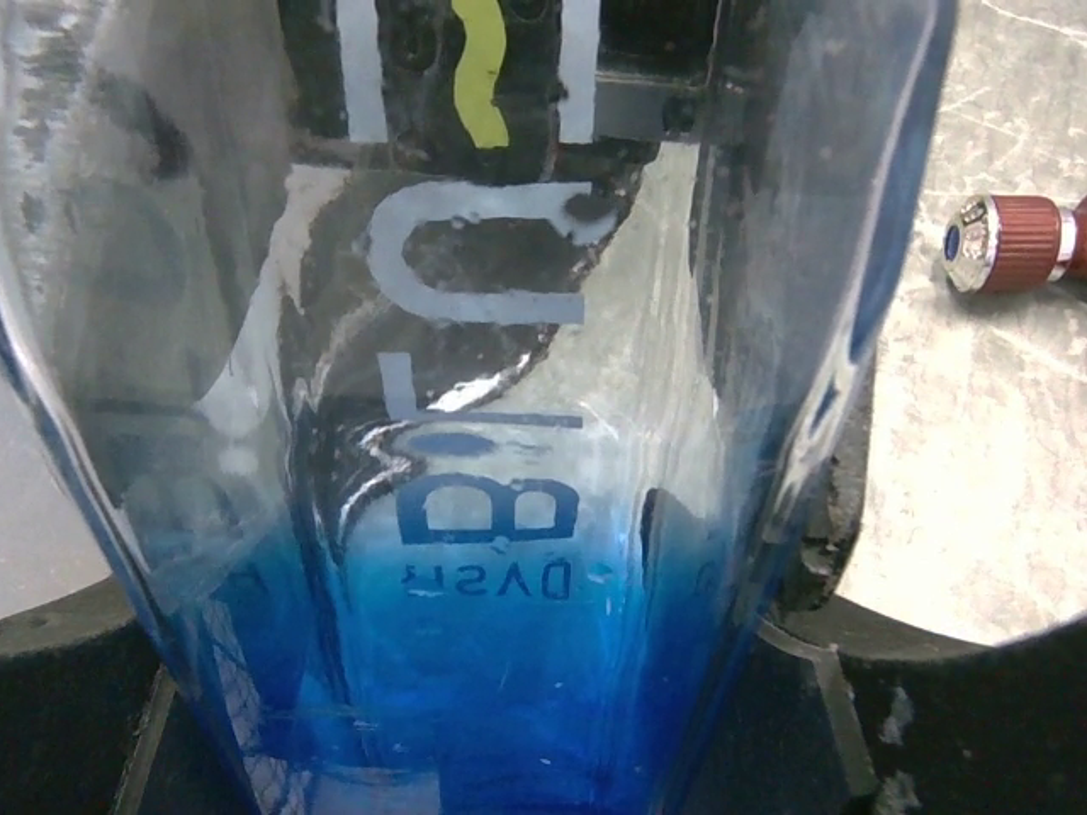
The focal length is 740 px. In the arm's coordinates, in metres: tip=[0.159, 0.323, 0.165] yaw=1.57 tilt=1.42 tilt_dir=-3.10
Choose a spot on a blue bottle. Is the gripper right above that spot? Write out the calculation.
Blue bottle: at (425, 270)
Going straight down, the gripper lands at: (608, 659)
Gap right in the image ≈ 0.022 m (measured parallel to the ground, though from here the point appears left of the landing spot)
Gap up in the image ≈ -0.015 m (measured parallel to the ground, though from here the point appears above the landing spot)
Image right, in the arm's axes = (cos(yaw), sin(yaw)) = (cos(1.57), sin(1.57)) = (0.001, 1.000)
Image up, in the arm's axes = (-sin(yaw), cos(yaw)) = (-1.000, 0.001)
Move = gap right * image right + gap up * image up = 0.022 * (0.001, 1.000) + (-0.015) * (-1.000, 0.001) = (0.015, 0.022) m
New position = tip + move = (0.159, 0.323) + (0.015, 0.022) = (0.174, 0.345) m
Length of the move = sqrt(0.015^2 + 0.022^2) = 0.027 m
Lined up (within 0.02 m)? 0.027 >= 0.02, so no
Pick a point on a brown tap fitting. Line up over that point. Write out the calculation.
Brown tap fitting: at (1019, 241)
Going straight down, the gripper lands at: (608, 659)
Gap right in the image ≈ 0.172 m
Gap up in the image ≈ 0.134 m
Image right, in the arm's axes = (cos(yaw), sin(yaw)) = (cos(1.57), sin(1.57)) = (0.001, 1.000)
Image up, in the arm's axes = (-sin(yaw), cos(yaw)) = (-1.000, 0.001)
Move = gap right * image right + gap up * image up = 0.172 * (0.001, 1.000) + 0.134 * (-1.000, 0.001) = (-0.134, 0.172) m
New position = tip + move = (0.159, 0.323) + (-0.134, 0.172) = (0.025, 0.495) m
Length of the move = sqrt((-0.134)^2 + 0.172^2) = 0.218 m
Lined up before moving (within 0.02 m)? 0.218 >= 0.02, so no
